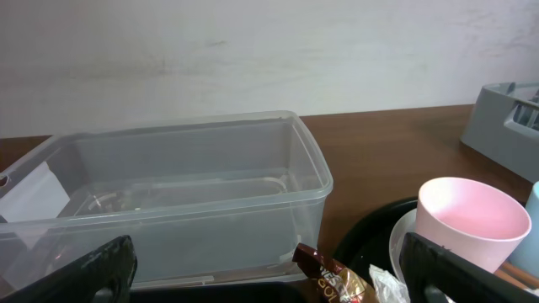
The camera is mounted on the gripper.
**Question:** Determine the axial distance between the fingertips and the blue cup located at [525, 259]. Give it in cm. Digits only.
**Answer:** 12

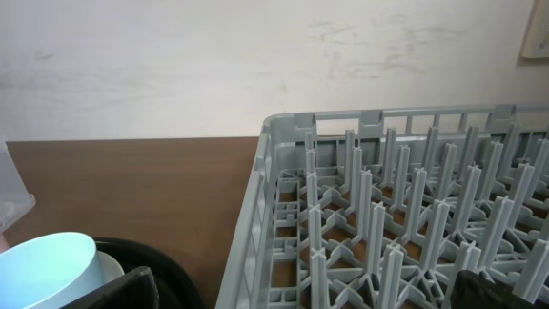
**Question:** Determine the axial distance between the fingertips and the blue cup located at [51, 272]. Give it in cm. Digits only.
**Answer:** 11

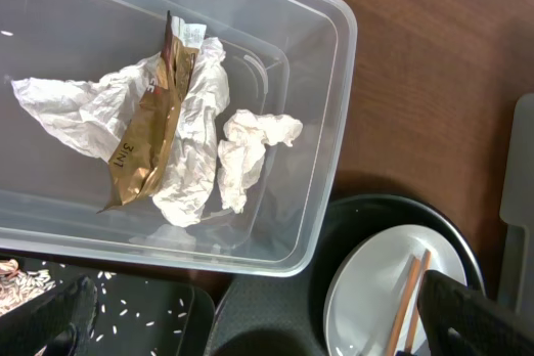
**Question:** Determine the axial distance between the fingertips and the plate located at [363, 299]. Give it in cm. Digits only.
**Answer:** 19

